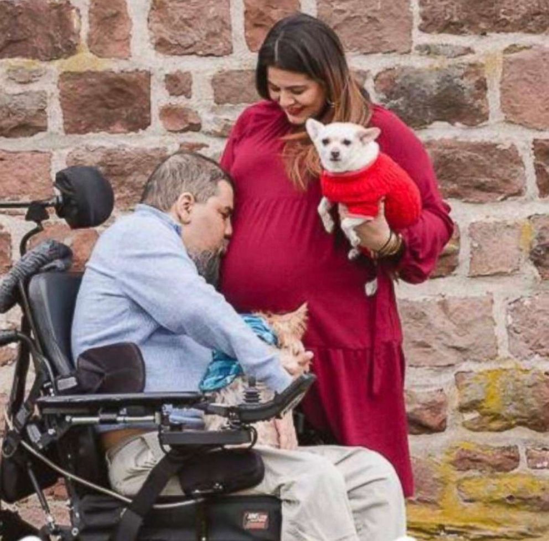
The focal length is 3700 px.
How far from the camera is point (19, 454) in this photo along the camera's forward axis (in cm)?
893

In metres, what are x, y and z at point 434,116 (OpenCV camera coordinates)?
(0.50, -0.48, 11.50)

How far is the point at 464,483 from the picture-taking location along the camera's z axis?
11.7 m

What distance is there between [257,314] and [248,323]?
0.22m

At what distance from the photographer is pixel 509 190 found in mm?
11523

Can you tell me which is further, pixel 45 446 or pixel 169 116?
pixel 169 116

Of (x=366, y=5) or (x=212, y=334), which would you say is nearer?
(x=212, y=334)

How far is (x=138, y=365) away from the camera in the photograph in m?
8.66

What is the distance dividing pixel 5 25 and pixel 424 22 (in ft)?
4.25

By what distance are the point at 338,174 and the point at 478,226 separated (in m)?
2.79

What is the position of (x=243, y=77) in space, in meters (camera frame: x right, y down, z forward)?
(-0.10, -0.60, 11.43)

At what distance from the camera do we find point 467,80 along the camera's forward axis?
37.7 feet

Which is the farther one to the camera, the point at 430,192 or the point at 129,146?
the point at 129,146

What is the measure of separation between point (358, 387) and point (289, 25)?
0.93 metres

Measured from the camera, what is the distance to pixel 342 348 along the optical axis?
30.6ft

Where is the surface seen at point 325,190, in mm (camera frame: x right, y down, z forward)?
(123, -192, 8859)

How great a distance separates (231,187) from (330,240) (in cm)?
32

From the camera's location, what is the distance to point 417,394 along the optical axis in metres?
11.6

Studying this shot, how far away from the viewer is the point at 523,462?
11.7 m

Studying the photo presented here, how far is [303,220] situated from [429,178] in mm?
418

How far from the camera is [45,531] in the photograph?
873 cm
